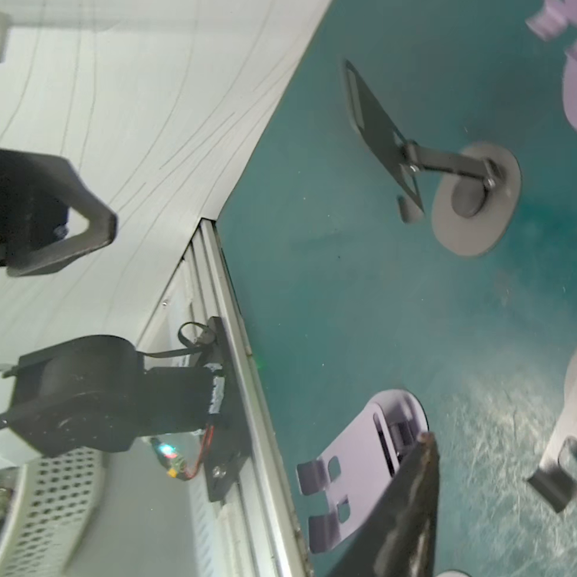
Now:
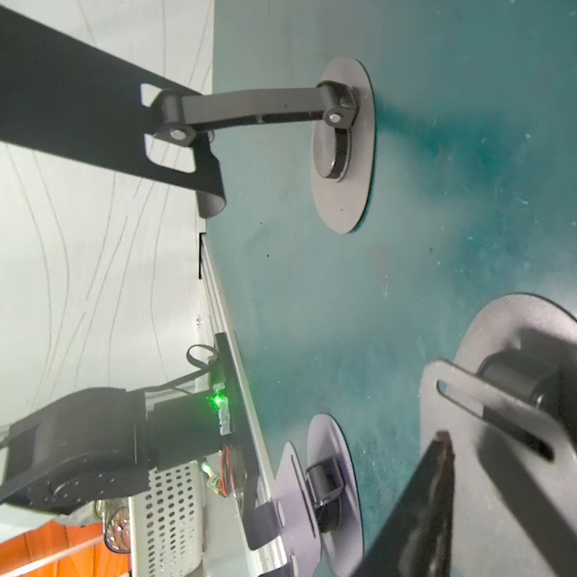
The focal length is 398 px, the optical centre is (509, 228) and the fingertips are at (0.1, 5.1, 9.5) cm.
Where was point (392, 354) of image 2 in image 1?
[503, 343]
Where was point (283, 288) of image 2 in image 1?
[358, 286]
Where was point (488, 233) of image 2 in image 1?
out of view
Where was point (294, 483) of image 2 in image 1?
[371, 436]
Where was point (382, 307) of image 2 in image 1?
[498, 310]
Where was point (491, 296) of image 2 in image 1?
out of view
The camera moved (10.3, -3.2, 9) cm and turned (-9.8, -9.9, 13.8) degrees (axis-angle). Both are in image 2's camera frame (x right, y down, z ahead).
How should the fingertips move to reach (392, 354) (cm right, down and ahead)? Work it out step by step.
Match in image 1: (503, 343)
Lens distortion: small
Without the rotation = (503, 343) rotated by (9.8, 9.9, -13.8) degrees = (590, 264)
Shift in x = 590 - 392 = 198 px
Pixels from centre = 590 - 509 = 81 px
Depth = (focal length × move right - pixels from centre × move ahead) / shift = (398 × 10.3 - 81 × 9) / 198 = (4099.4 - 729) / 198 = 3370.4 / 198 = 17.0 cm
Right of the camera ≈ -5.0 cm
Down from the camera ≈ 5.0 cm
From the fingertips = (right, down, depth) - fingertips = (-5.0, 5.0, 17.0) - (0.1, 5.1, 9.5) = (-5.1, -0.1, 7.5) cm
Between the fingers? no
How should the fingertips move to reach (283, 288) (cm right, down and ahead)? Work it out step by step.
Match in image 1: (358, 286)
Lens distortion: small
Without the rotation = (358, 286) rotated by (9.8, 9.9, -13.8) degrees = (443, 241)
Shift in x = 443 - 283 = 160 px
Pixels from centre = 443 - 509 = -66 px
Depth = (focal length × move right - pixels from centre × move ahead) / shift = (398 × 10.3 - (-66) × 9) / 160 = (4099.4 - (-594)) / 160 = 4693.4 / 160 = 29.3 cm
Right of the camera ≈ -16.7 cm
Down from the camera ≈ 4.1 cm
From the fingertips = (right, down, depth) - fingertips = (-16.7, 4.1, 29.3) - (0.1, 5.1, 9.5) = (-16.8, -1.0, 19.8) cm
Between the fingers? no
